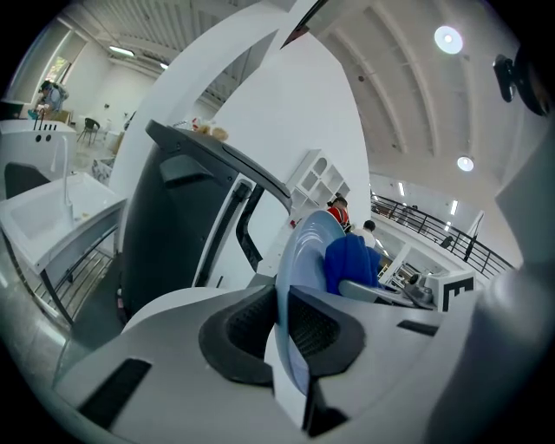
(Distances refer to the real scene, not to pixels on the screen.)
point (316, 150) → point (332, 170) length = 0.45 m.
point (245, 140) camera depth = 1.53 m.
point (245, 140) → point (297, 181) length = 0.89 m.
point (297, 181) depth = 1.78 m.
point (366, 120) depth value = 3.61 m.
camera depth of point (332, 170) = 1.98 m.
